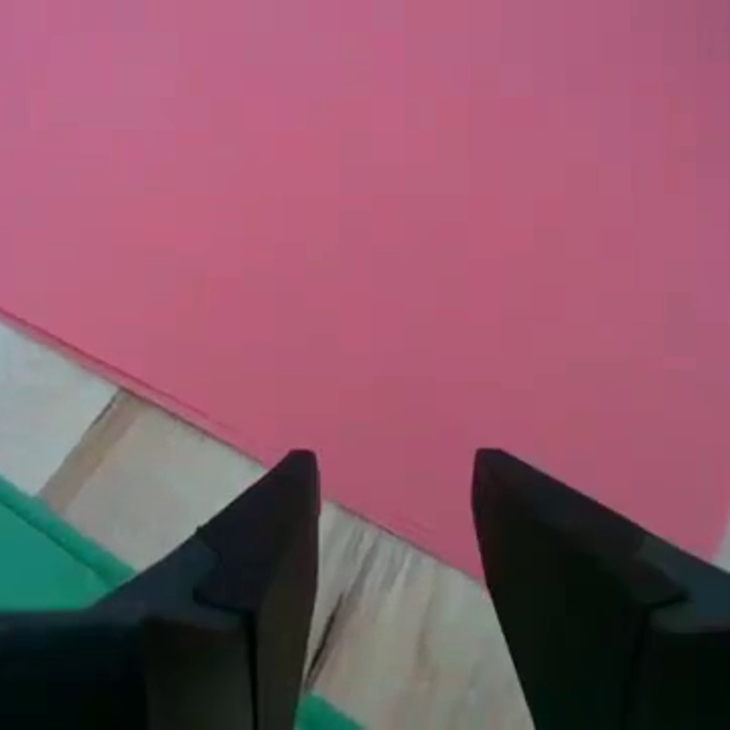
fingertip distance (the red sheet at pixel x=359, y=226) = 111 millimeters
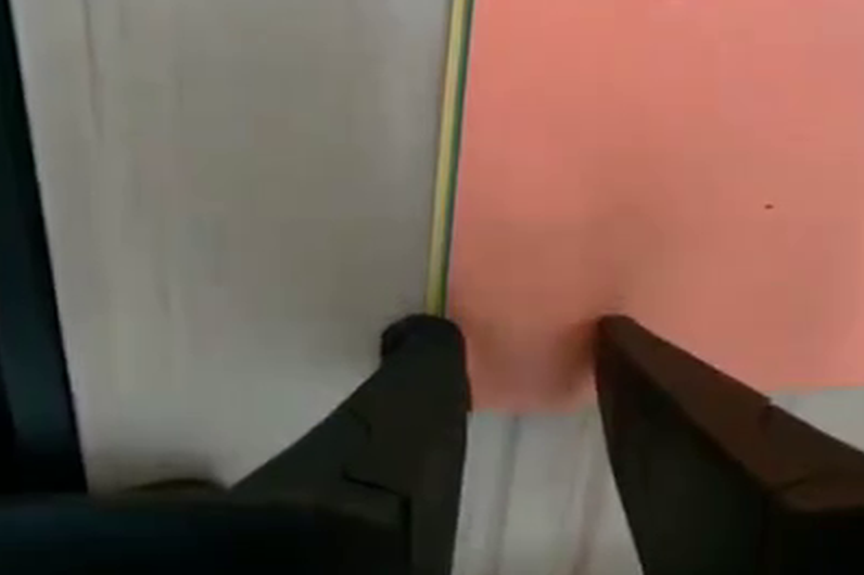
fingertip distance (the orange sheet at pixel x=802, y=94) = 53 millimeters
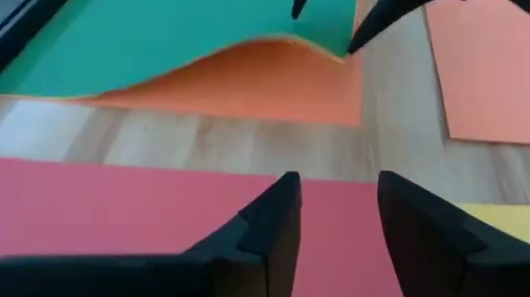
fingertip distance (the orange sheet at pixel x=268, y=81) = 182 millimeters
